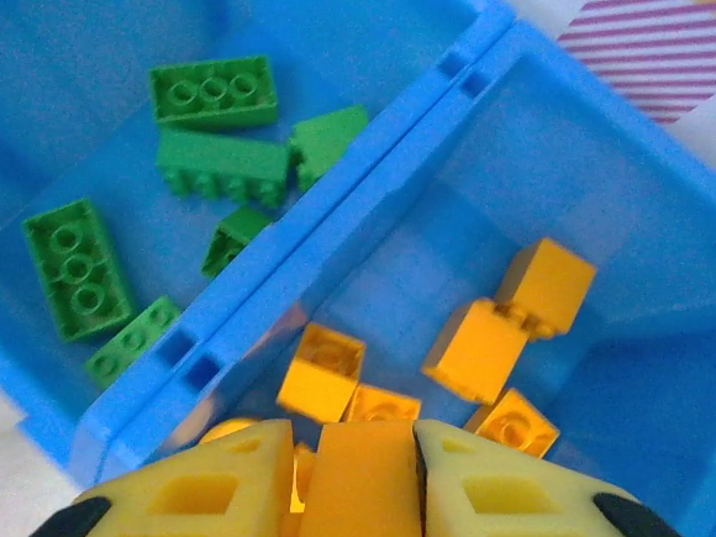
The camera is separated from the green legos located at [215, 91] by 26 cm.
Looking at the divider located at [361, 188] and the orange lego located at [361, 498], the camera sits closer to the orange lego.
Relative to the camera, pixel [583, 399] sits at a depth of 24 cm.
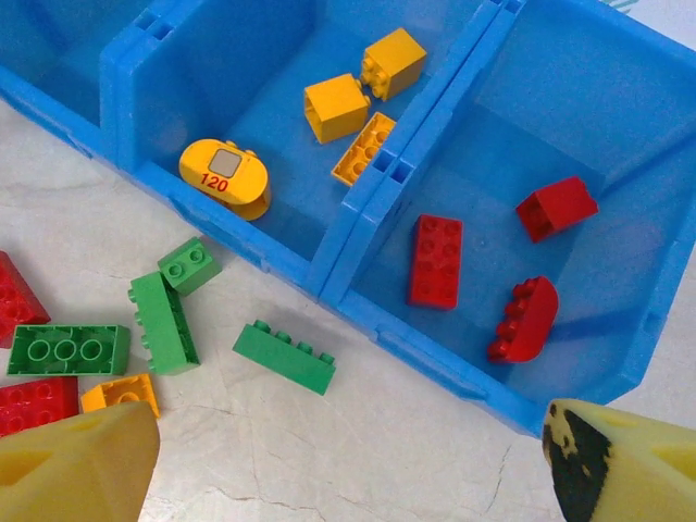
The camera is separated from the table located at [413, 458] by 28 cm.
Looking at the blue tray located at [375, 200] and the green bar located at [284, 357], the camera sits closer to the blue tray.
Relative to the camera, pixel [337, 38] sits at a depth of 37 cm.
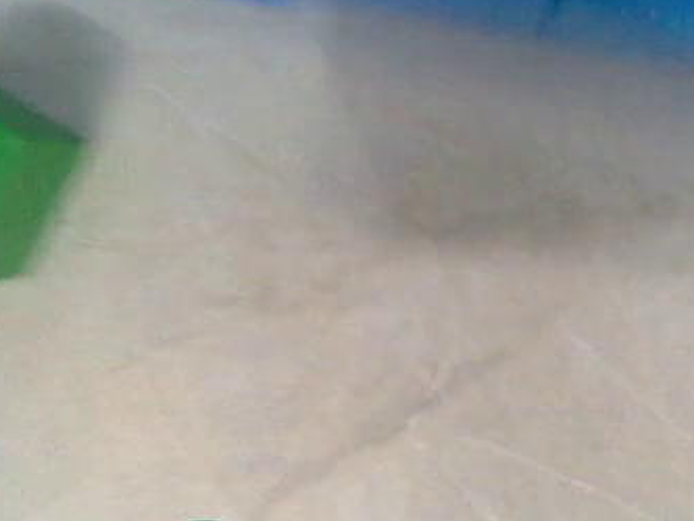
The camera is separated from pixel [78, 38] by 17 cm.
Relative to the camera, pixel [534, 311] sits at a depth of 16 cm.
